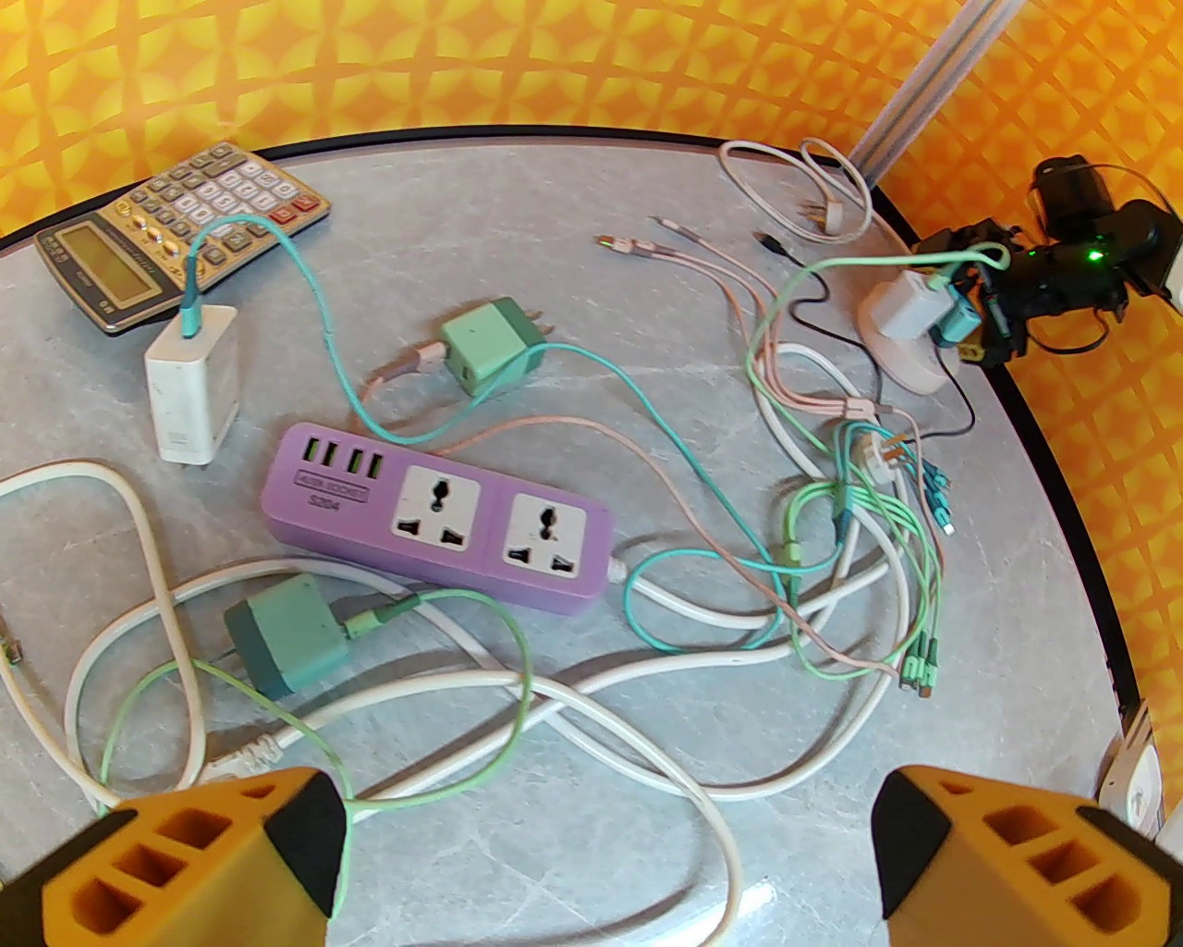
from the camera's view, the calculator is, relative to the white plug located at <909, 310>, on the left.
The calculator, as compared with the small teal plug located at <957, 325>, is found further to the left in the image.
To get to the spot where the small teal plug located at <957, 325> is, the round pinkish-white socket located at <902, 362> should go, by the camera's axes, 4.7 centimeters to the right, 3.1 centimeters up and 2.3 centimeters back.
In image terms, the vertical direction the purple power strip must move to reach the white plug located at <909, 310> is up.
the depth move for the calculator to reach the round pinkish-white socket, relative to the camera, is farther
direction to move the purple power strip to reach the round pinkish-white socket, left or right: right
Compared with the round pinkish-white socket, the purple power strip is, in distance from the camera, closer.
